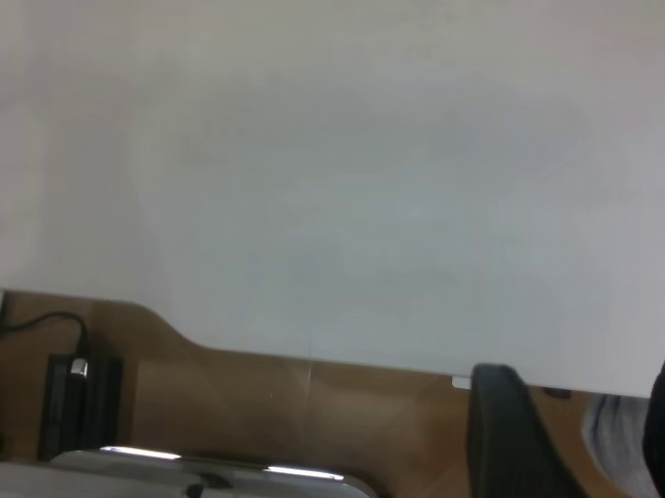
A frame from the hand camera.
Prompt: If you measured straight from pixel column 407, row 247 to pixel column 168, row 232 with a ruler, what would you get? Measure in centimetres. Format: JSON
Response: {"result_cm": 16.6}

Prompt: How far from pixel column 131, row 250 is pixel column 386, row 61? Measure in centimetres. Format: JSON
Response: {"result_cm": 22.4}

Prompt: Where along the depth axis is pixel column 386, row 61, counting from the camera? Measure in centimetres. Format: JSON
Response: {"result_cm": 45.1}

